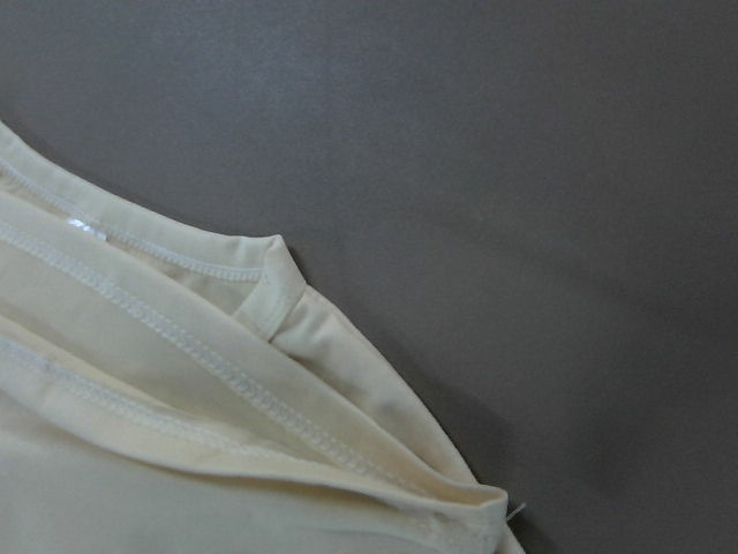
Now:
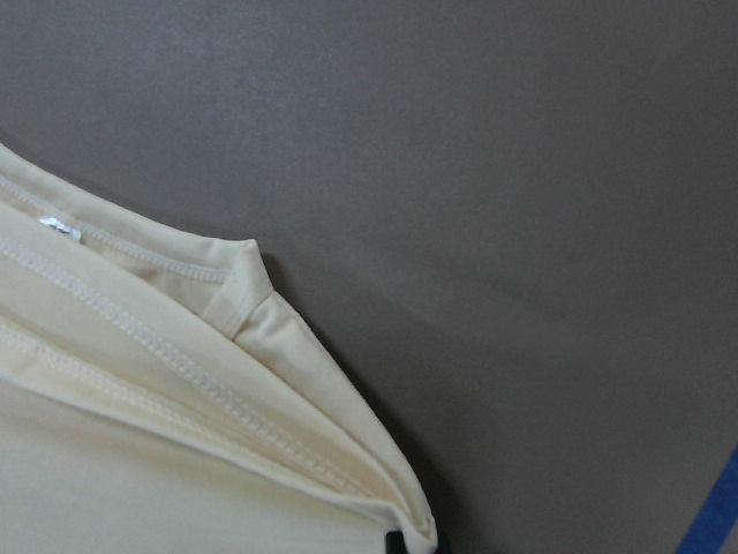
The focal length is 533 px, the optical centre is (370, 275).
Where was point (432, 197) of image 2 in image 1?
[568, 249]
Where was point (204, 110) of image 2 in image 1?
[315, 137]
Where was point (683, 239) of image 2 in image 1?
out of view
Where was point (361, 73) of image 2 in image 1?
[492, 108]
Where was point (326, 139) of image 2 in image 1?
[450, 177]
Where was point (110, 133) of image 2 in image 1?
[212, 155]
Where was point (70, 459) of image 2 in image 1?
[150, 501]
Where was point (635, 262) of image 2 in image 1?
out of view
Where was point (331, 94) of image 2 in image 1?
[457, 128]
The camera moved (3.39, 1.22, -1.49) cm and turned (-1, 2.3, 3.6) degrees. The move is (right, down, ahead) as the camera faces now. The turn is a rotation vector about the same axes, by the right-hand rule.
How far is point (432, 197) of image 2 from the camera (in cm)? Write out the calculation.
Same point in image 1: (568, 249)
Lens distortion: small
Corrected for the turn = (568, 249) rotated by (1, -2.3, -3.6) degrees = (542, 229)
Shift in x = 542 − 432 = 110 px
Pixels from centre = 542 − 370 = 172 px
Depth = (focal length × move right − pixels from centre × move ahead) / shift = (533 × 3.39 − 172 × (-1.49)) / 110 = (1806.87 − (-256.28)) / 110 = 2063.15 / 110 = 18.8 cm
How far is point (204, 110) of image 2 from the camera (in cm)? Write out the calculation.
Same point in image 1: (315, 137)
Lens distortion: small
Corrected for the turn = (315, 137) rotated by (1, -2.3, -3.6) degrees = (284, 131)
Shift in x = 284 − 204 = 80 px
Pixels from centre = 284 − 370 = -86 px
Depth = (focal length × move right − pixels from centre × move ahead) / shift = (533 × 3.39 − (-86) × (-1.49)) / 80 = (1806.87 − 128.14) / 80 = 1678.73 / 80 = 21.0 cm
